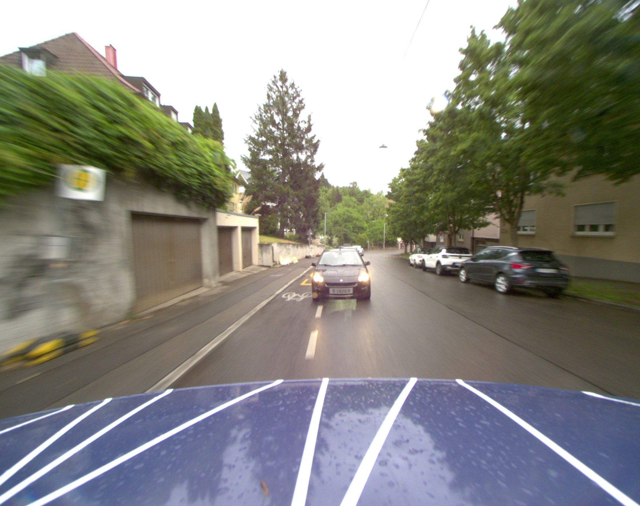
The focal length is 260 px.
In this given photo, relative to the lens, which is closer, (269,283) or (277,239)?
(269,283)

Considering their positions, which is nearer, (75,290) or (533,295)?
(75,290)

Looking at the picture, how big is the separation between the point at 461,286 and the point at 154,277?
35.6 feet

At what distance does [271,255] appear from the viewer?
16.3 metres

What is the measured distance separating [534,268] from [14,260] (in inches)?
435

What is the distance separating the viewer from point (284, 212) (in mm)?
30291

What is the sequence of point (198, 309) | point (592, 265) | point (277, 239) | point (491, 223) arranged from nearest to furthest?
point (198, 309)
point (592, 265)
point (491, 223)
point (277, 239)

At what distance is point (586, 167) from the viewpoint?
298 inches

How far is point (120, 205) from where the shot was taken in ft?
17.4

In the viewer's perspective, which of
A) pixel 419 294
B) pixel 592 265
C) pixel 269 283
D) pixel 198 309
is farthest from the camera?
pixel 592 265

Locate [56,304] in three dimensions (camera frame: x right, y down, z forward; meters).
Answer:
(-3.89, 0.75, 3.96)

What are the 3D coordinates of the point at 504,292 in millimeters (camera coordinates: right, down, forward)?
(5806, 1249, 8068)

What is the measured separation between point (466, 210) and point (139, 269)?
58.6 ft

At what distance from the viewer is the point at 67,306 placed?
429 cm

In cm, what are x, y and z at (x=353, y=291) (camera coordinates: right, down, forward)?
(93, 106, 725)

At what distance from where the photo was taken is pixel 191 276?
834cm

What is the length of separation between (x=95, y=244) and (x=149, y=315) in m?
2.34

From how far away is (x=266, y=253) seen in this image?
16.2 m

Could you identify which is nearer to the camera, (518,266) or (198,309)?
(198,309)

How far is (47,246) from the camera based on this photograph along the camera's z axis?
11.8 ft

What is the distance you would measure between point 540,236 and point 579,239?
252 cm

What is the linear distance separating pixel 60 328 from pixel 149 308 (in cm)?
232

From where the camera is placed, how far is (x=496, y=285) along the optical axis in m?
8.47
